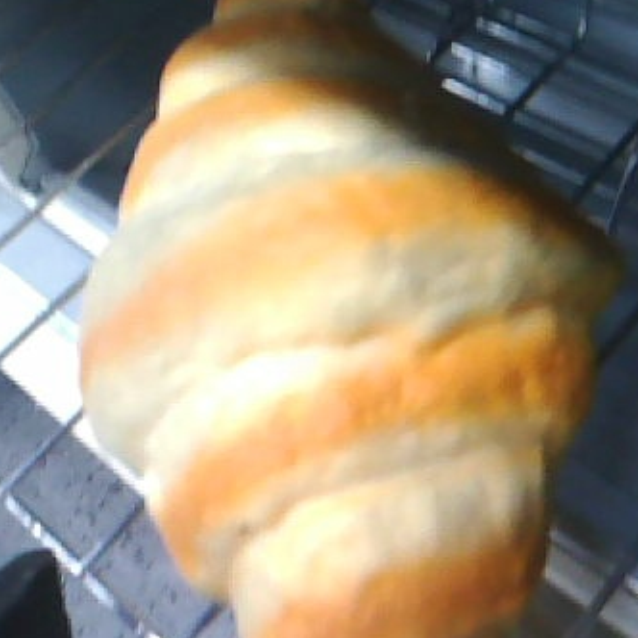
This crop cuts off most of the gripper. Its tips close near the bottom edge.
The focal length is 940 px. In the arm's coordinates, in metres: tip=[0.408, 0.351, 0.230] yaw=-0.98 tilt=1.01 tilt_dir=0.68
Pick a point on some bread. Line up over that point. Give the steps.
Bread: pixel (344, 300)
Going straight down, the gripper lands at: (403, 608)
Gap right in the picture ≈ -0.004 m
Gap up in the picture ≈ 0.035 m
Picture right, in the arm's axes = (cos(yaw), sin(yaw)) = (cos(-0.98), sin(-0.98)) = (0.557, -0.830)
Picture up, in the arm's axes = (-sin(yaw), cos(yaw)) = (0.830, 0.557)
Move = gap right × picture right + gap up × picture up = -0.004 × (0.557, -0.830) + 0.035 × (0.830, 0.557) = (0.027, 0.023) m
New position = tip + move = (0.408, 0.351) + (0.027, 0.023) = (0.435, 0.374) m
Length of the move = √(0.027² + 0.023²) = 0.035 m
Lined up before moving (within 0.02 m)? 0.035 ≥ 0.02, so no
